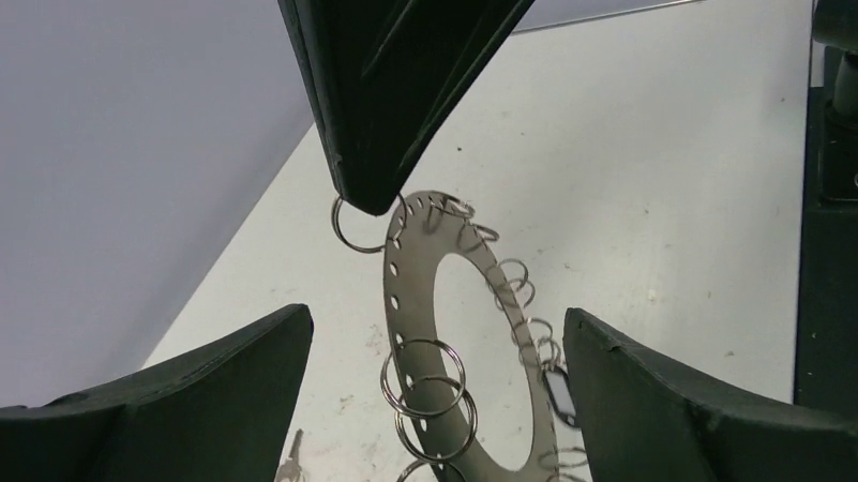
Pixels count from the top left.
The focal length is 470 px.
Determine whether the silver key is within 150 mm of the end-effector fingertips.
Nope.
